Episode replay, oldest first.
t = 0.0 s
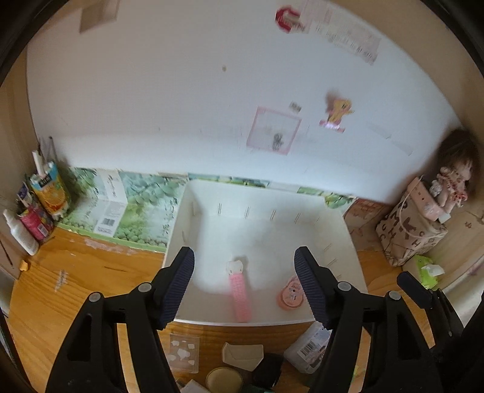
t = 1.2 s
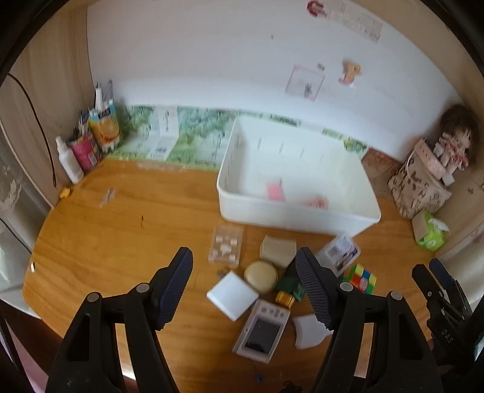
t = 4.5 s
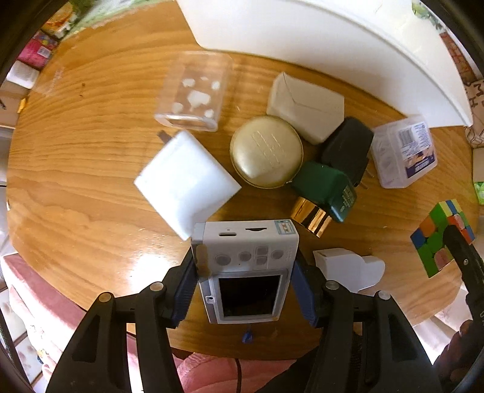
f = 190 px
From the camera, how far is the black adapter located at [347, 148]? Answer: 116 mm
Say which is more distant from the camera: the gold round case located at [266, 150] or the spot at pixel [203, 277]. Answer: the gold round case located at [266, 150]
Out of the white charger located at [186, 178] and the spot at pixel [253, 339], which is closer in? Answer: the white charger located at [186, 178]
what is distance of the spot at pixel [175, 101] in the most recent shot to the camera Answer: 131 mm
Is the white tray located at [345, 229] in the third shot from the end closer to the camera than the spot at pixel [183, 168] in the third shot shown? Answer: no
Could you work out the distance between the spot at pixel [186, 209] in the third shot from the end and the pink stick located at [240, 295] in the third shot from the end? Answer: 172 mm
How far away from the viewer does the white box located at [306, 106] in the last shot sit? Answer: 113 mm
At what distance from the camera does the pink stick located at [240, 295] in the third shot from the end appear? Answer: 265 mm
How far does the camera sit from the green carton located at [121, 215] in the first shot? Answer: 339 mm
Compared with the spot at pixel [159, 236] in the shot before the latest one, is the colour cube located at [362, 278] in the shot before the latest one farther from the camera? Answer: no
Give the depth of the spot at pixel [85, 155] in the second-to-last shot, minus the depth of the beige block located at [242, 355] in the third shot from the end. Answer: 124 mm
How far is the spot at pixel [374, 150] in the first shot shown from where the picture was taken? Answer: 281 mm
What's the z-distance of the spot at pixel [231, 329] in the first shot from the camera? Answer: 237 mm
